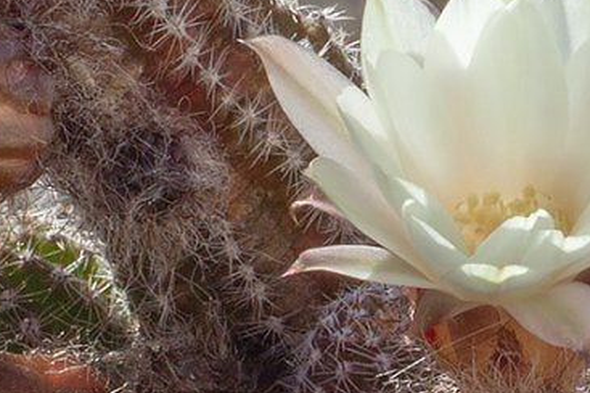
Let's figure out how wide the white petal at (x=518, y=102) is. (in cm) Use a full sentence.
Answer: The width across the white petal at (x=518, y=102) works out to 0.8cm.
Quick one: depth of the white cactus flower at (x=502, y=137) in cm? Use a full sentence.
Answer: The picture puts the white cactus flower at (x=502, y=137) at a depth of 21.2cm.
